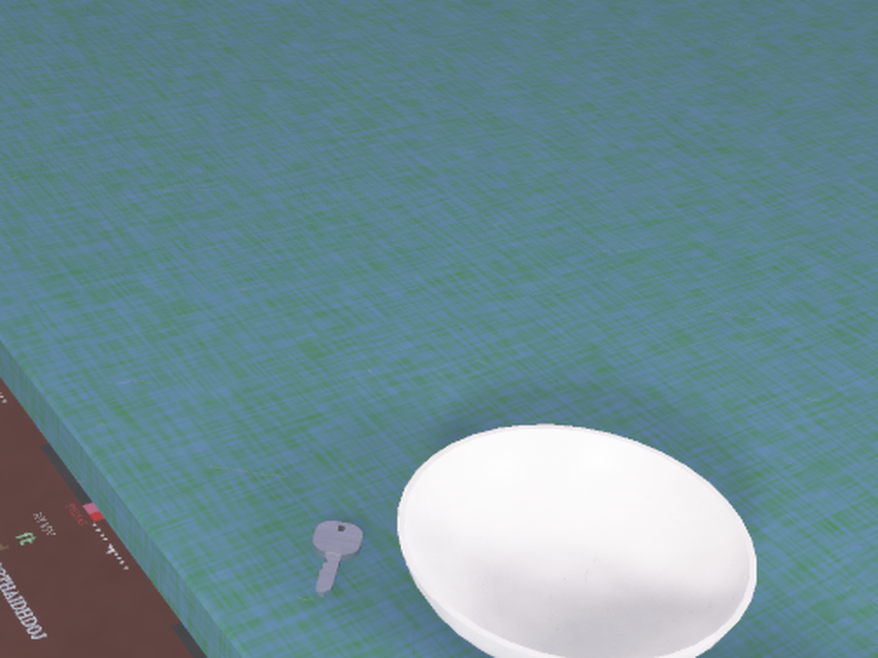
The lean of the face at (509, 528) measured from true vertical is 61 deg.
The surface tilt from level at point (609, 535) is 29 deg.
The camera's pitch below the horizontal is 32 deg.
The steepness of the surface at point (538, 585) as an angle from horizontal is 0 deg.
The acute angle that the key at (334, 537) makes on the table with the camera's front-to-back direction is 4 deg.
